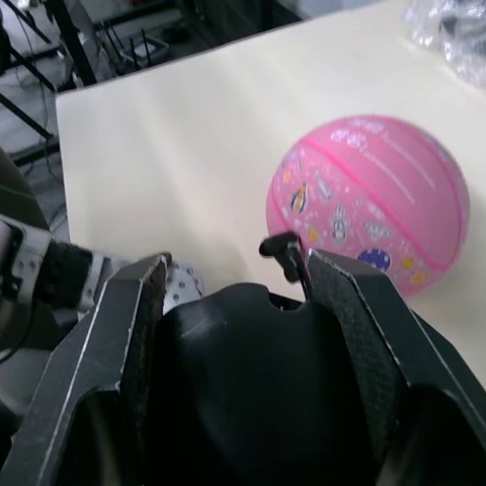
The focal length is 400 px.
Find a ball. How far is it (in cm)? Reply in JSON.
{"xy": [370, 189], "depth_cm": 30.0}
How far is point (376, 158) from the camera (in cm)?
30.6
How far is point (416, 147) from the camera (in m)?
0.310
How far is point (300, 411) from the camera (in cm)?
6.9
